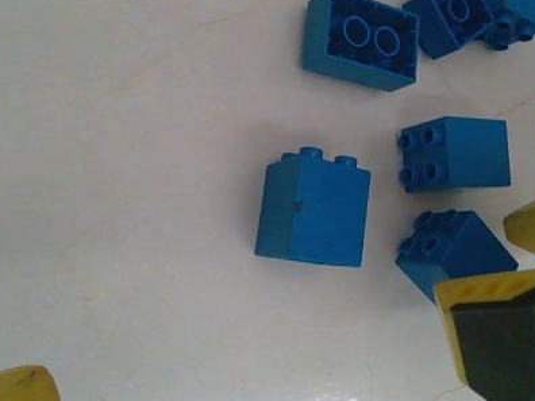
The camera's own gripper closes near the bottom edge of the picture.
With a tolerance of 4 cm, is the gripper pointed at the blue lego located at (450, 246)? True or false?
false

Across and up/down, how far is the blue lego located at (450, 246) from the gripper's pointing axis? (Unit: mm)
right by 56 mm; down by 47 mm

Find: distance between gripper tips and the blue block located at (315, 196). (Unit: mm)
about 109 mm

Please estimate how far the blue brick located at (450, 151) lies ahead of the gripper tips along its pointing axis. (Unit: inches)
about 5.8 in

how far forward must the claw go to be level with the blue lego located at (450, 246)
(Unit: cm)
about 12.8 cm

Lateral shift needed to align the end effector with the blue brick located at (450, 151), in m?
right by 0.057 m

